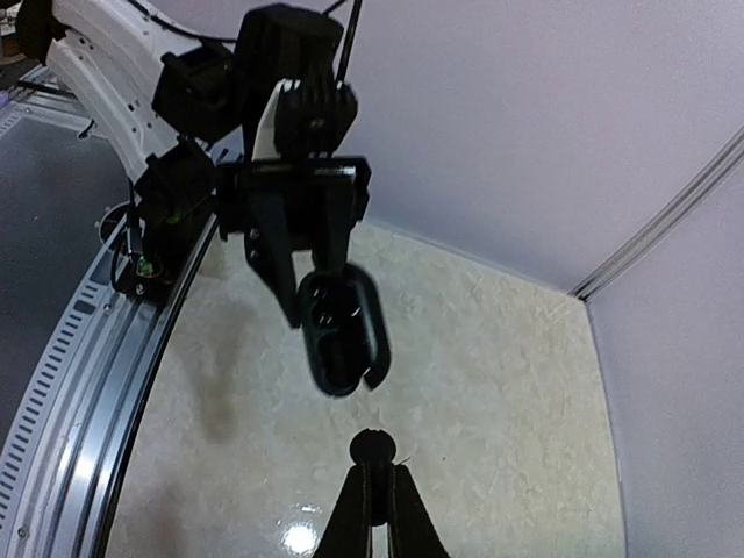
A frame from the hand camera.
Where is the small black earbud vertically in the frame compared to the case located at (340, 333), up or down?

Down

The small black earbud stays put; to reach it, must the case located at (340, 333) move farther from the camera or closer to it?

Closer

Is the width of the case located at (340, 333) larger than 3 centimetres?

Yes

